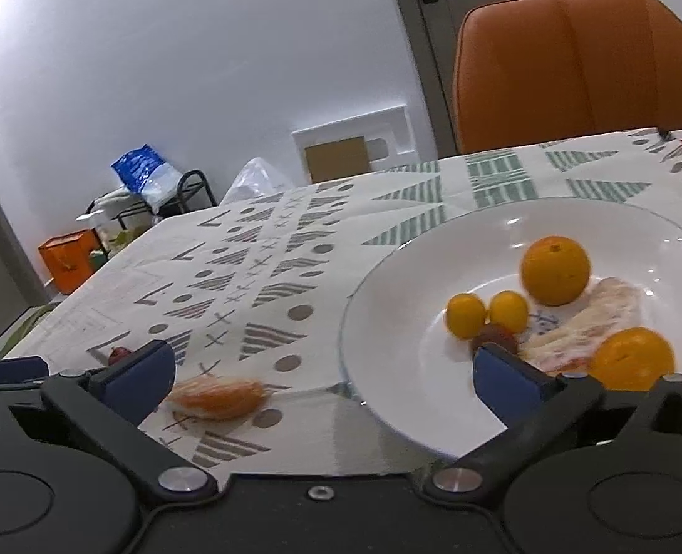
At what distance from the camera does the point at <106, 167> appear? Measure in feet.
6.8 ft
checking depth order, the point at <14, 146> or the point at <545, 32> nearer the camera?
the point at <545, 32>
Work out how far the point at <320, 6> is from the camera's viewpoint. Measure in feet.
4.8 ft
Compared with the point at <273, 82>, is the point at <91, 171> closer to the camera?
no
Could you tell me how far apart the point at <106, 167> and the point at <7, 482> really are? Measure in feet.
7.8 ft
Can you tell if the point at <7, 482> is more than 0.1 ft away from the camera?
yes
